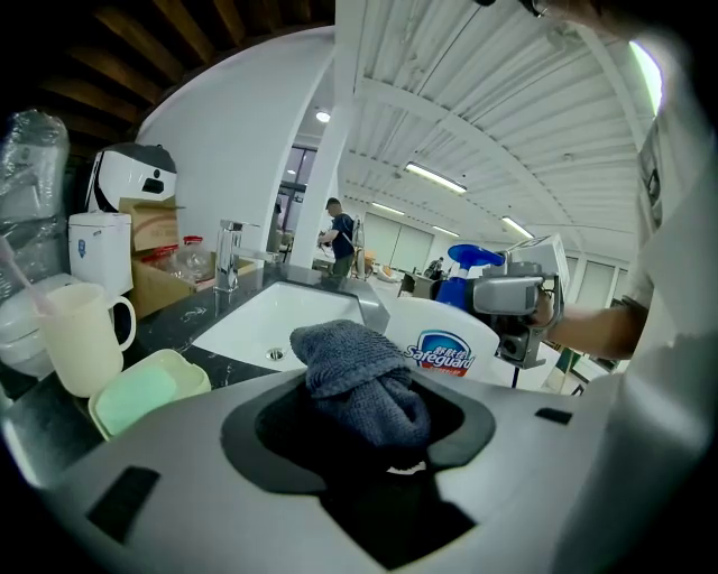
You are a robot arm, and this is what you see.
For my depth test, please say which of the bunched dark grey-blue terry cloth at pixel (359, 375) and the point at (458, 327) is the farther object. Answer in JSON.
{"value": "point at (458, 327)"}

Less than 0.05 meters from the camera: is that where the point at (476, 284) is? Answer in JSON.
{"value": false}

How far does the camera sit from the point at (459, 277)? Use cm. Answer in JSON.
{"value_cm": 12.9}

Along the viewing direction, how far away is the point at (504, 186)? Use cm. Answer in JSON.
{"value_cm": 223.3}

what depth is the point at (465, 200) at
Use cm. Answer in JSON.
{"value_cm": 345.8}

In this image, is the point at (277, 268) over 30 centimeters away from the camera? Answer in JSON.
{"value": true}

